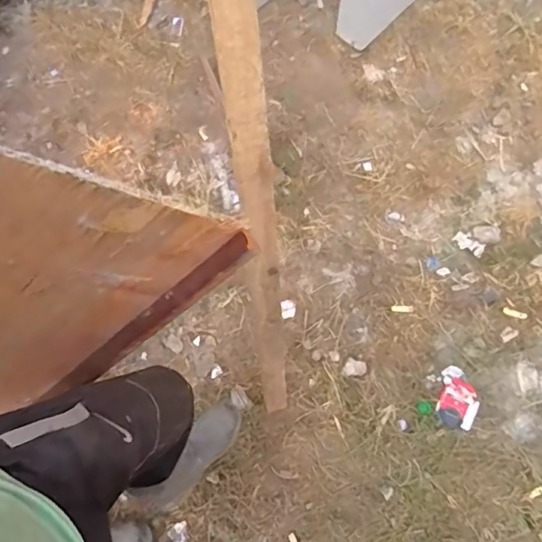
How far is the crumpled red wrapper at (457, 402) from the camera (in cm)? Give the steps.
Edges: (454, 365), (454, 429)
True size: about 15.0 cm
Size in the image = 429 - 365 = 64 px
Focal length: about 520 px
Depth = focal length * true size / size in the image = 520 * 15.0 / 64 = 121.9 cm
